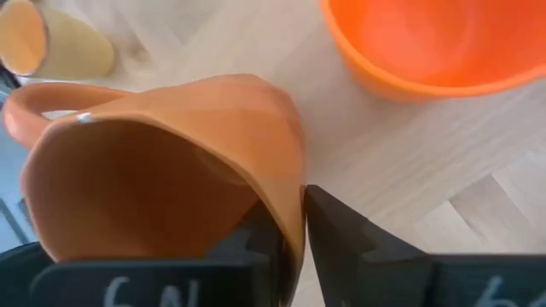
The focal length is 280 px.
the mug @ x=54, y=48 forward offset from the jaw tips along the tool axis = 24.1 centimeters
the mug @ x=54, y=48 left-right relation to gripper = left
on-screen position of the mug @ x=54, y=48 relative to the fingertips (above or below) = above
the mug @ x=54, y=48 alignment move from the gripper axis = left: 26.2 centimeters, up: 5.9 centimeters
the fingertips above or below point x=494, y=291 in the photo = above
